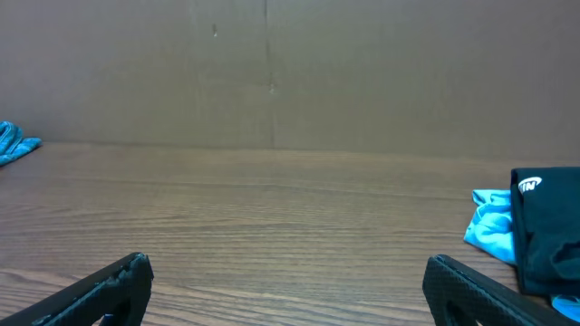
depth order the point at <97, 253> vs the point at <352, 285> - farther - The point at <97, 253>
closer one (the point at <116, 298>, the point at <269, 188>) - The point at <116, 298>
more remote of the point at <207, 148> and the point at <28, 197> - The point at <207, 148>
depth of the point at <233, 148> - 26.0 in
